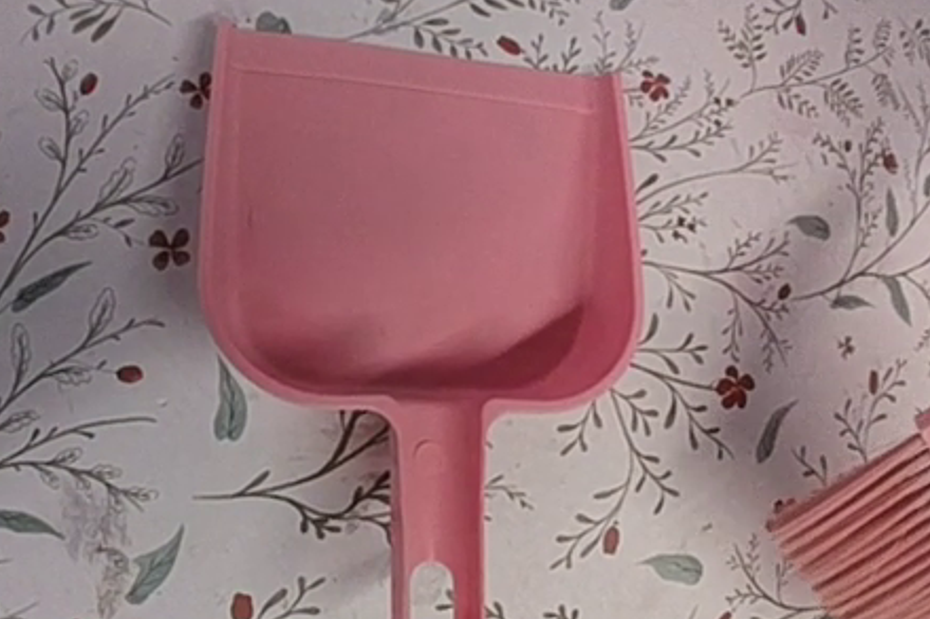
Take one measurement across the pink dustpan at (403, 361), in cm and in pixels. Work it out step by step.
Real size ~ 11.7 cm
Edges: (220, 345), (612, 381)
Apparent size = sqrt((612 - 220)**2 + (381 - 345)**2) = 394 px
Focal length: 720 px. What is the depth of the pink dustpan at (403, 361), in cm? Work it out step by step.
Distance from the camera = focal length * real size / apparent size = 720 * 11.7 / 394 = 21.4 cm
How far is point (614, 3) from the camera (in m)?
0.26
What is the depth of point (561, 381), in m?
0.23
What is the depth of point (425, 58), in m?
0.24
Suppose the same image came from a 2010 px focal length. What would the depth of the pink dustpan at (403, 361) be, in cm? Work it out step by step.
Distance from the camera = focal length * real size / apparent size = 2010 * 11.7 / 394 = 59.7 cm
